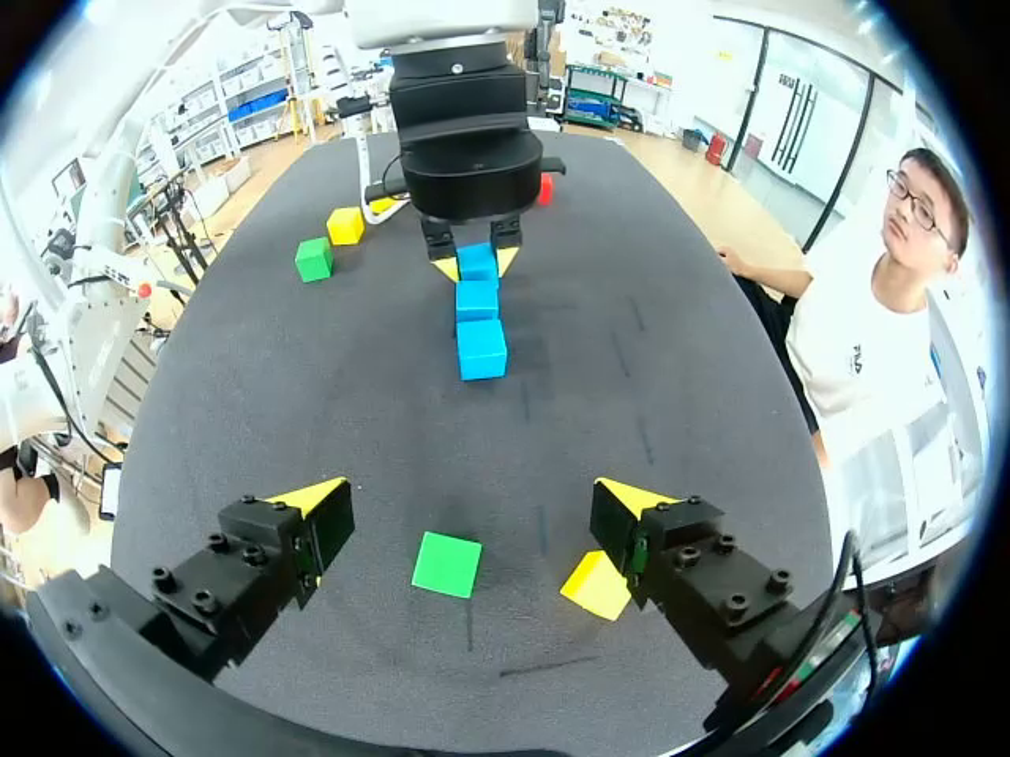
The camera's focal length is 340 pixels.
- 0.017 m wide hole, the blue cube at column 482, row 347 pass or not
- no
